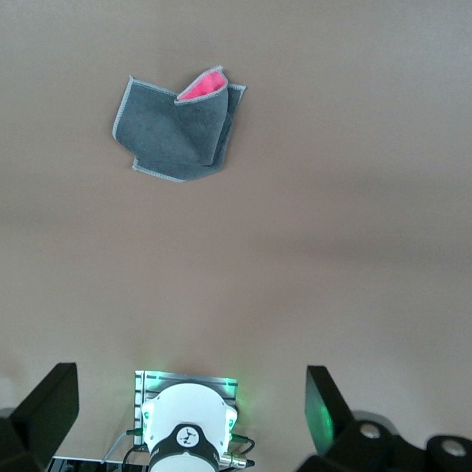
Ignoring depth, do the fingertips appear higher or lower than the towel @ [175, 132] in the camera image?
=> Lower.
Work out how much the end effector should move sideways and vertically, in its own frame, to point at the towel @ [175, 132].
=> Left 2.0 in, then up 6.1 in.
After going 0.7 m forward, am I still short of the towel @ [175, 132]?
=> No.
